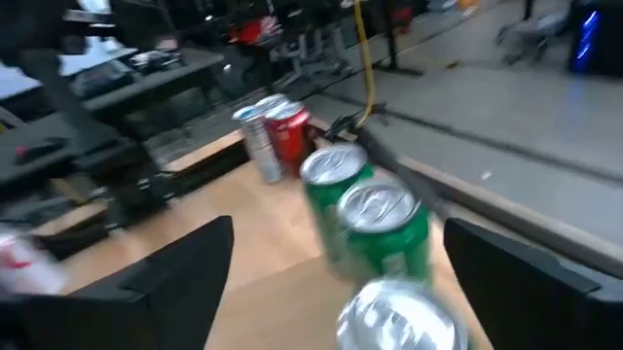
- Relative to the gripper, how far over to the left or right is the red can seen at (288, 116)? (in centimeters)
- 6 cm left.
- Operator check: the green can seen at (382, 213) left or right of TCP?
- Right.
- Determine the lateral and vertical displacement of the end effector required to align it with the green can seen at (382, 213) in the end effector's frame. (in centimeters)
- 3 cm right / 4 cm down.
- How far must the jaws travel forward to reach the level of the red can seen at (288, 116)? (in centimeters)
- Around 41 cm.
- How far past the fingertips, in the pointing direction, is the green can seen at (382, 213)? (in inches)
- Around 3 in.
